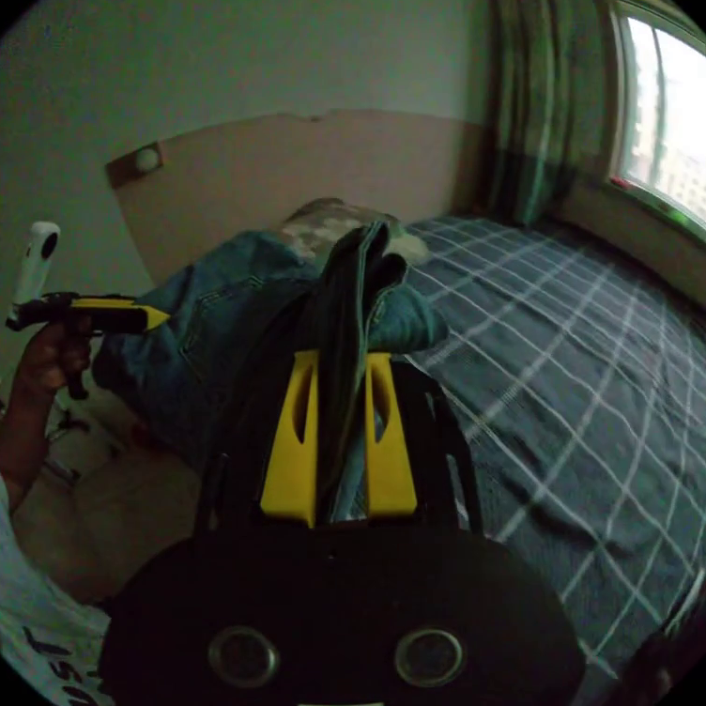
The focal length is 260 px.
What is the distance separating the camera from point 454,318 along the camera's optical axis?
74.0 centimetres

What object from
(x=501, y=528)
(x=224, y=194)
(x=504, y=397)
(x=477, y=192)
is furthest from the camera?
(x=477, y=192)

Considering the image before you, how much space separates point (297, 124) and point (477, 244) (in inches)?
36.04

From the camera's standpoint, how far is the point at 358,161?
966 mm

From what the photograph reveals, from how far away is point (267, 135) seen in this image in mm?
722

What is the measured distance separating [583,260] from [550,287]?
0.51 m

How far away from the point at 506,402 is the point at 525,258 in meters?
0.82

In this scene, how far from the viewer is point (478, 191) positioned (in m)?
1.40

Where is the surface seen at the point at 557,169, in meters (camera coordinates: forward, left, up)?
(1.054, -1.202, 1.090)

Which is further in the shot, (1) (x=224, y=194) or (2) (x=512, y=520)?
(1) (x=224, y=194)

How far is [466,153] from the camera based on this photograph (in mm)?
1196

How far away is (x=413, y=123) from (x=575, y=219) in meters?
1.19

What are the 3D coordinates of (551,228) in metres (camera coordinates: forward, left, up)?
(1.255, -1.222, 0.772)

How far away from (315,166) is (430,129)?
665mm

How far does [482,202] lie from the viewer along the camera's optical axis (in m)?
1.41

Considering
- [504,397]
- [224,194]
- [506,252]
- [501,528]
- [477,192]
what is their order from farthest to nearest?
[477,192] > [506,252] > [224,194] > [504,397] > [501,528]

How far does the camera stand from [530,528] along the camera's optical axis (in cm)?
35.8

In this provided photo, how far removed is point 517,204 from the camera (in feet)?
3.99

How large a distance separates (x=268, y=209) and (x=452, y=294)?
74.8 centimetres

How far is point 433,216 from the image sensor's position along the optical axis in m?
1.36

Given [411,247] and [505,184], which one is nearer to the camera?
[411,247]

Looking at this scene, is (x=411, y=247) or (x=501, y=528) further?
(x=411, y=247)

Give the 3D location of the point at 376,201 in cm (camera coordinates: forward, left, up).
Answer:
(113.1, -11.1, 71.4)
